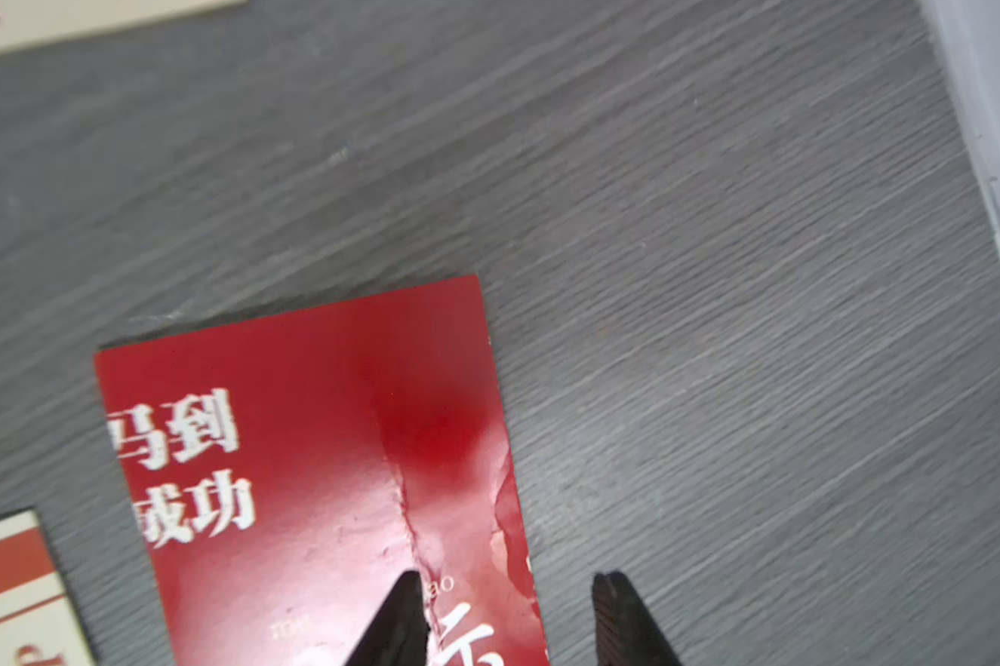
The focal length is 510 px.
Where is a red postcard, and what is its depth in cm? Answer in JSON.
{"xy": [312, 442], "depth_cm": 13.5}
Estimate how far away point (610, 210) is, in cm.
14.5
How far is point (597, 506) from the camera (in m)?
0.151
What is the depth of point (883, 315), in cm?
16.4
